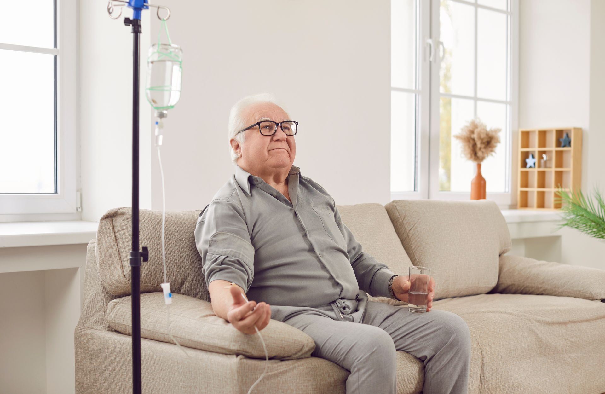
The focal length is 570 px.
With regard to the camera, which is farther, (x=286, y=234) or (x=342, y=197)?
(x=342, y=197)

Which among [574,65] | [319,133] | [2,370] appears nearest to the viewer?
[2,370]

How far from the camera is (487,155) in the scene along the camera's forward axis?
3.76 m

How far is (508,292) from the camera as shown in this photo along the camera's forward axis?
8.91 feet

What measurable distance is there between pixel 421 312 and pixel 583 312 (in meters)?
0.93

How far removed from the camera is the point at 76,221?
8.04ft

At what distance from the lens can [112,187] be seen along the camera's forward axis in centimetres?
236

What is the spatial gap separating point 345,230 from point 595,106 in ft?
9.24

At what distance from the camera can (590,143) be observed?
3.92m

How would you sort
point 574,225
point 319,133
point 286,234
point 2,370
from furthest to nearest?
point 574,225
point 319,133
point 2,370
point 286,234

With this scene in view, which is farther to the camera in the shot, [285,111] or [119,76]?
[119,76]

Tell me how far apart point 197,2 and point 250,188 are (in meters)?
0.96

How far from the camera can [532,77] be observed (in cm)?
430

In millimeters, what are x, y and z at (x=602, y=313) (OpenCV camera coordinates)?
(1224, 474, 2348)

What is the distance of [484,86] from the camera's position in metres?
4.23

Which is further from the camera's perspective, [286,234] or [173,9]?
[173,9]

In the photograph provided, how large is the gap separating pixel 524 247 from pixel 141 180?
2697 millimetres

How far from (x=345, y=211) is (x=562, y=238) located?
2229 millimetres

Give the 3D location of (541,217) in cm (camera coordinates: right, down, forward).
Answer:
(154, 13, 370)

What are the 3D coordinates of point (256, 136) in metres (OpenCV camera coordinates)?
(-0.15, -0.19, 1.83)

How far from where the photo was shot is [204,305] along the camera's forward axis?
159 centimetres

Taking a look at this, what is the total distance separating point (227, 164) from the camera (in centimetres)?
246

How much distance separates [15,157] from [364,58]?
1694 millimetres
